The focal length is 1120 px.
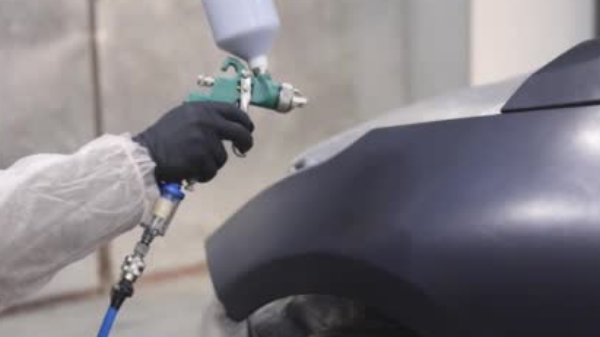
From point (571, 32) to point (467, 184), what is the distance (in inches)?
155

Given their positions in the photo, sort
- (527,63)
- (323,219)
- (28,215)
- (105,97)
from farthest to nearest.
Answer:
(527,63) → (105,97) → (323,219) → (28,215)

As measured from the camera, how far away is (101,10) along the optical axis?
13.3ft

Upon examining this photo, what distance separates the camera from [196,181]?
1.52 meters

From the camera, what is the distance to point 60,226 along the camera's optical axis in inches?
56.0

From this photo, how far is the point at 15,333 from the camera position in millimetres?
3738

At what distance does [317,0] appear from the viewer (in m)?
4.70

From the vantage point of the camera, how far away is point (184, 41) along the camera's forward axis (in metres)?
4.30

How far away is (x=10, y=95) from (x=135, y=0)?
62 cm

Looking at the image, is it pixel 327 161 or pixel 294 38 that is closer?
pixel 327 161

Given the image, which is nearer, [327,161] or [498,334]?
[498,334]

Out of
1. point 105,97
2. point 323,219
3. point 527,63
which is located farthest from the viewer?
point 527,63

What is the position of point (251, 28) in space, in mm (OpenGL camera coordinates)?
(-72, 210, -1680)

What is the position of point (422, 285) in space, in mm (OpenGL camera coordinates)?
(164, -156, -1495)

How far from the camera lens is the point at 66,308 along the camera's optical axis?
4.03 metres

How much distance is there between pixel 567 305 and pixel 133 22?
2990 mm

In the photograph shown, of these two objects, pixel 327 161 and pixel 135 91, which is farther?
pixel 135 91

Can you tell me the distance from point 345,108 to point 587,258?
3.52m

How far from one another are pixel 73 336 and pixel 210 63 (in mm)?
1263

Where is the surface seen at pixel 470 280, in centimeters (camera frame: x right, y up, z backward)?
(22, -15, -147)

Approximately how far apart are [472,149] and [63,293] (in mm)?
2840

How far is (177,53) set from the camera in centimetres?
428

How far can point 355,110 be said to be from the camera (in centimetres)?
494
